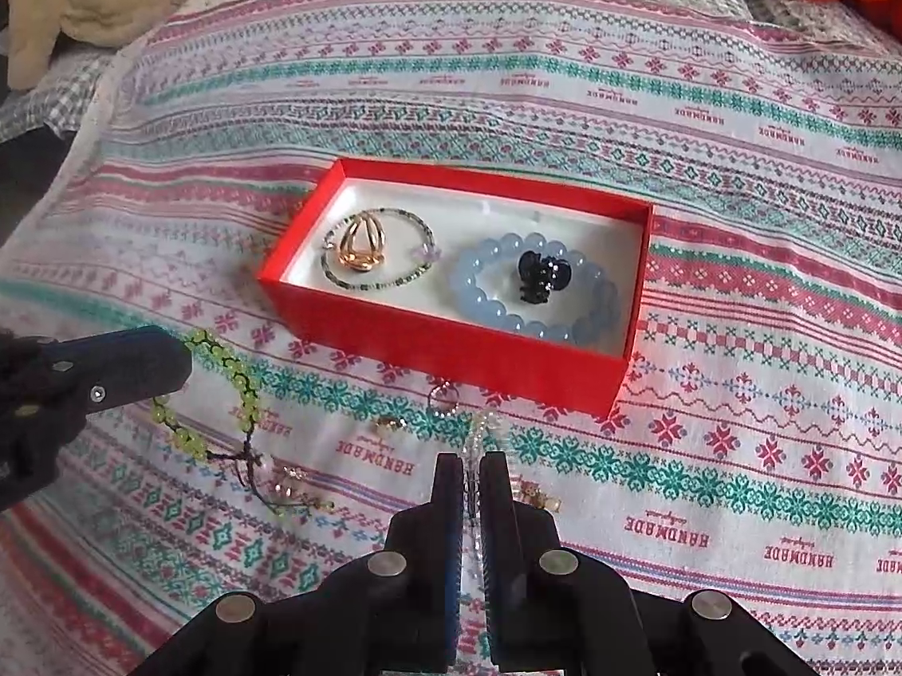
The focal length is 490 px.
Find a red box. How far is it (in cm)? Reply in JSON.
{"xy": [438, 339], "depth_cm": 21.7}
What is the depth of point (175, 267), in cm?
29.4
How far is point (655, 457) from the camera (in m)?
0.215
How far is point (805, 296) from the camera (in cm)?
24.4
